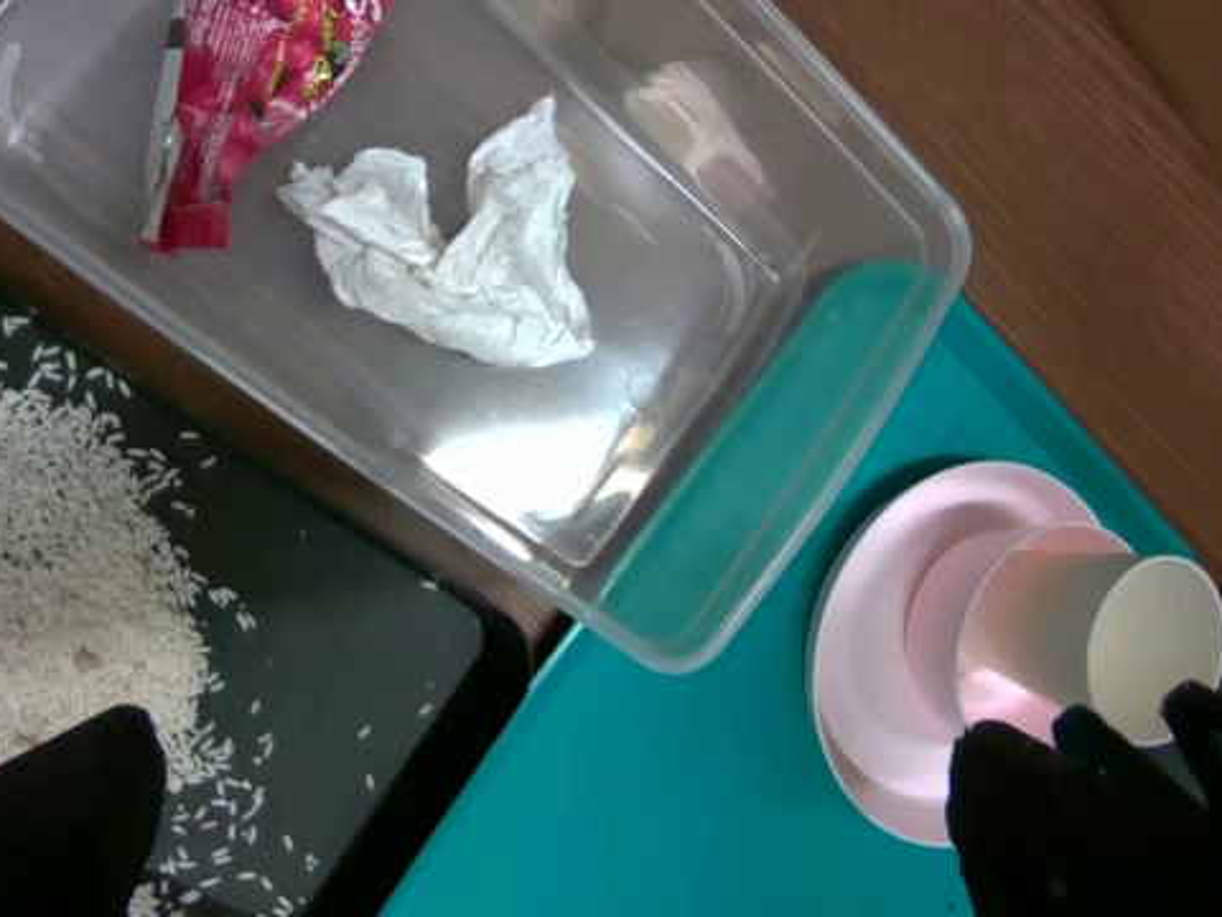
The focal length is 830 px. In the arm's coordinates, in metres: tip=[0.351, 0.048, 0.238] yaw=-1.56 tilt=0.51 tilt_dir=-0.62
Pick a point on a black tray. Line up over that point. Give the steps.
Black tray: at (380, 653)
Where the gripper would land: (366, 513)
Gap right in the picture ≈ 0.005 m
Gap up in the picture ≈ -0.056 m
Picture right, in the arm's axes = (cos(yaw), sin(yaw)) = (cos(-1.56), sin(-1.56)) = (0.011, -1.000)
Picture up, in the arm's axes = (-sin(yaw), cos(yaw)) = (1.000, 0.011)
Move = gap right × picture right + gap up × picture up = 0.005 × (0.011, -1.000) + (-0.056) × (1.000, 0.011) = (-0.056, -0.006) m
Goal = tip + move = (0.351, 0.048) + (-0.056, -0.006) = (0.295, 0.042) m
Distance to move = √((-0.056)² + (-0.006)²) = 0.056 m
Already lined up (within 0.02 m)? 0.056 ≥ 0.02, so no
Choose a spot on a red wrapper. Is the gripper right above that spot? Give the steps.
Red wrapper: at (266, 54)
Where the gripper would land: (366, 513)
Gap right in the picture ≈ -0.036 m
Gap up in the picture ≈ 0.160 m
Picture right, in the arm's axes = (cos(yaw), sin(yaw)) = (cos(-1.56), sin(-1.56)) = (0.011, -1.000)
Picture up, in the arm's axes = (-sin(yaw), cos(yaw)) = (1.000, 0.011)
Move = gap right × picture right + gap up × picture up = -0.036 × (0.011, -1.000) + 0.160 × (1.000, 0.011) = (0.160, 0.038) m
Goal = tip + move = (0.351, 0.048) + (0.160, 0.038) = (0.511, 0.086) m
Distance to move = √(0.160² + 0.038²) = 0.164 m
Lined up (within 0.02 m)? 0.164 ≥ 0.02, so no
